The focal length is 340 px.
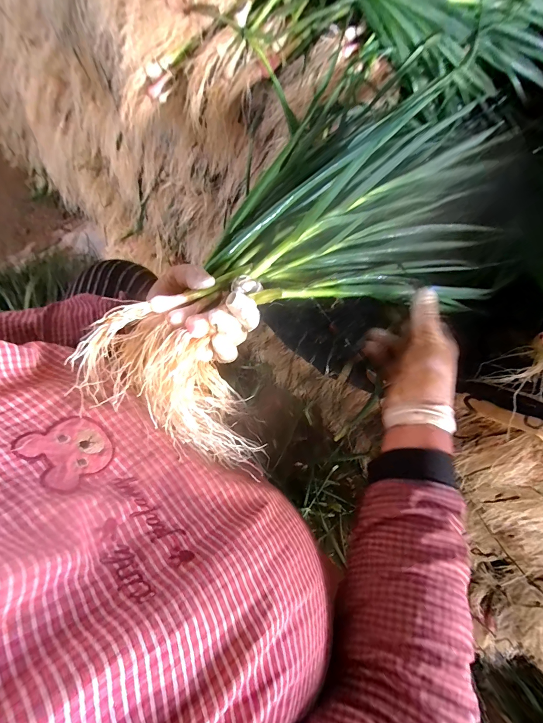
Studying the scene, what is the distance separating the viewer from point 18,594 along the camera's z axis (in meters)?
0.152

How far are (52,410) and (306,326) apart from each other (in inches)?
14.77

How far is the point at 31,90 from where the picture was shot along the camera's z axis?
86.8 cm

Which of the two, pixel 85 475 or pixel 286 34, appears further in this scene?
pixel 286 34

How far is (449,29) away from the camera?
44.8 centimetres

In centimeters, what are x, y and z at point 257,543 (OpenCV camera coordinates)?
(-0.9, 12.0, 22.5)

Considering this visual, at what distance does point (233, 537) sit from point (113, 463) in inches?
3.74

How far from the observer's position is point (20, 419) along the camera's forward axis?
228 mm

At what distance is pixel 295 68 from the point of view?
460 millimetres

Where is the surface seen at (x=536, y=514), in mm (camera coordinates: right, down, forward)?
(311, 179, 403)

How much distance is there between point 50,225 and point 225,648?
134.8cm

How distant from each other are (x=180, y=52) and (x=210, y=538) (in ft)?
1.952

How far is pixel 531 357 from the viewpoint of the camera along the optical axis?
40.1 centimetres

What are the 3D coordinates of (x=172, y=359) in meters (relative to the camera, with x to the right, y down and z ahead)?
(-0.078, -0.002, 0.268)

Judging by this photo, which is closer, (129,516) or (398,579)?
(129,516)

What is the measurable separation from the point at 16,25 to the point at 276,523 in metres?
1.128

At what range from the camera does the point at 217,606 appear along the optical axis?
188 mm

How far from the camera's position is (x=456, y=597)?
0.795ft

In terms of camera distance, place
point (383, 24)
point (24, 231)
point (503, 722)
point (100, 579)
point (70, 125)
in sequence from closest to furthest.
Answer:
point (100, 579) < point (383, 24) < point (503, 722) < point (70, 125) < point (24, 231)

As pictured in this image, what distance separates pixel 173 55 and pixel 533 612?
95.9cm

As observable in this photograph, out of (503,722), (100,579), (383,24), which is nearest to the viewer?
(100,579)

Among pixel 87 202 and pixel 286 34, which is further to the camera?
pixel 87 202

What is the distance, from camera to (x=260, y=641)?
185mm
